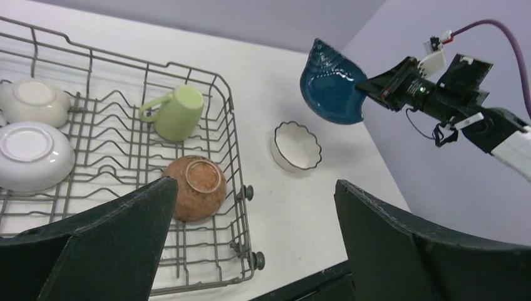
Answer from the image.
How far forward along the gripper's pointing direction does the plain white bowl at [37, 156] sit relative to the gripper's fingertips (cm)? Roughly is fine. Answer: Around 16 cm to go.
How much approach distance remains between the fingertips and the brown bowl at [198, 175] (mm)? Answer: About 192 mm, forward only.
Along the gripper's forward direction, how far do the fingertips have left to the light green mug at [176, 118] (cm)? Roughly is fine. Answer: The light green mug at [176, 118] is 29 cm ahead.
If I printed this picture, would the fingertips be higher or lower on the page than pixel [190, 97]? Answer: In the picture, the fingertips appear lower than pixel [190, 97].
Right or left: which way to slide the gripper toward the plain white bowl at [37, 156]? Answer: Pretty sure it's left.
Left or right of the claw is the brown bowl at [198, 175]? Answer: Left, no doubt.
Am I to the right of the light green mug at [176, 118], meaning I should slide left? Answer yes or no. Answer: Yes.
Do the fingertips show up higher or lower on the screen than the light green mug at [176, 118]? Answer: In the photo, the fingertips appear lower than the light green mug at [176, 118].
